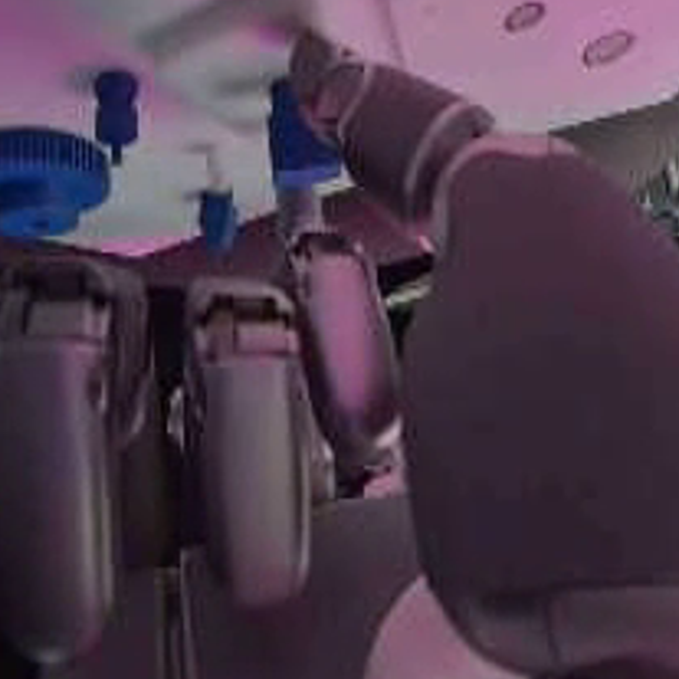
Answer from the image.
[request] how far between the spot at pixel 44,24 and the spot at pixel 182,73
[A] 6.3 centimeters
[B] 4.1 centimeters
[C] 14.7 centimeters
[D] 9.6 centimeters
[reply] [B]
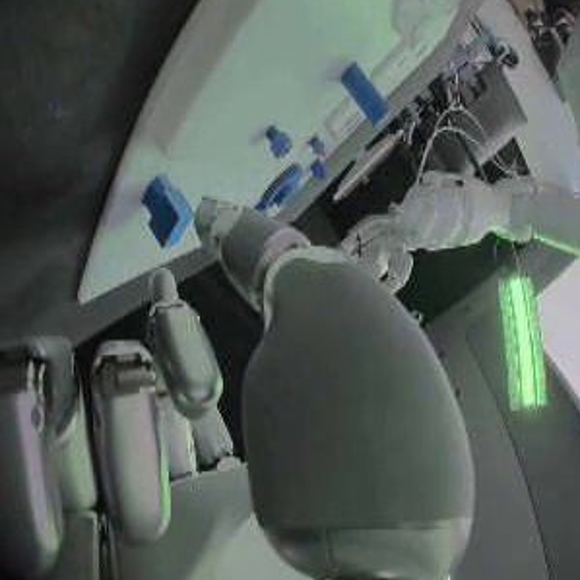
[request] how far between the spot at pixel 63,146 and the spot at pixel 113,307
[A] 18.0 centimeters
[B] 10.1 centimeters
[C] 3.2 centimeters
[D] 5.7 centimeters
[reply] [A]
